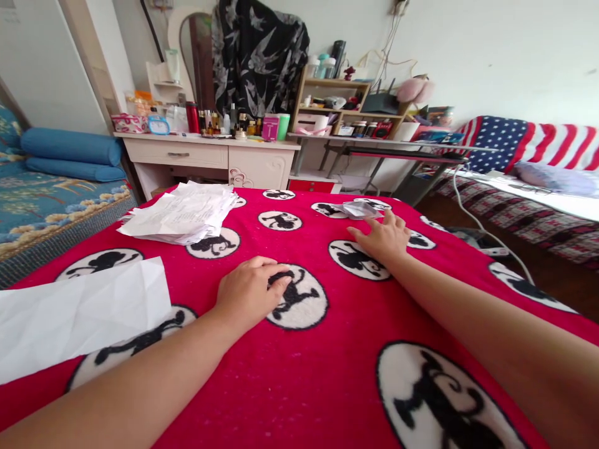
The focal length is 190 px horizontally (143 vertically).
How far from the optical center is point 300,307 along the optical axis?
0.885 ft

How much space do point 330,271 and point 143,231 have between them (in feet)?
1.086

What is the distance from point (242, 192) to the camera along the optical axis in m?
0.642

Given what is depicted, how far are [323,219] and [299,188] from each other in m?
0.727

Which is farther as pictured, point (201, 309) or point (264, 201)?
point (264, 201)

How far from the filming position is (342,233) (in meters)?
0.470

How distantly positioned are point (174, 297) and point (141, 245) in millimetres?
171

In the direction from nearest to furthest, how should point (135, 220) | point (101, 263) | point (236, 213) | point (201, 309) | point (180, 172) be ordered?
1. point (201, 309)
2. point (101, 263)
3. point (135, 220)
4. point (236, 213)
5. point (180, 172)

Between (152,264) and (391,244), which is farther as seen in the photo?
(391,244)

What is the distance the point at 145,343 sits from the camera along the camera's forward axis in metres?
0.180

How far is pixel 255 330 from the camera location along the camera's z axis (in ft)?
0.738

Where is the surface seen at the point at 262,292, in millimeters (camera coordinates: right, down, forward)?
(-46, 110, 230)

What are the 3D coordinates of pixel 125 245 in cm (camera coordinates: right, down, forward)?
(-33.0, 5.2, 30.6)

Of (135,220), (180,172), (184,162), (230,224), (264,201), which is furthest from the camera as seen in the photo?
(180,172)

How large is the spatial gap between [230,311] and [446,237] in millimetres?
545

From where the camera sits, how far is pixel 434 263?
17.07 inches

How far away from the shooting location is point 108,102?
31.64 inches

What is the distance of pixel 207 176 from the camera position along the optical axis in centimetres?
152.1

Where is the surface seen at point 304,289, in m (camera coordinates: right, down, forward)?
(0.005, 0.129, 0.299)

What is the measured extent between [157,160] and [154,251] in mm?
1019

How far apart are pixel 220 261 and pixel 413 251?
15.42 inches

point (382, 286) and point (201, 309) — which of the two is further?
point (382, 286)

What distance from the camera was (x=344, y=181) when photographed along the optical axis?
1619 millimetres
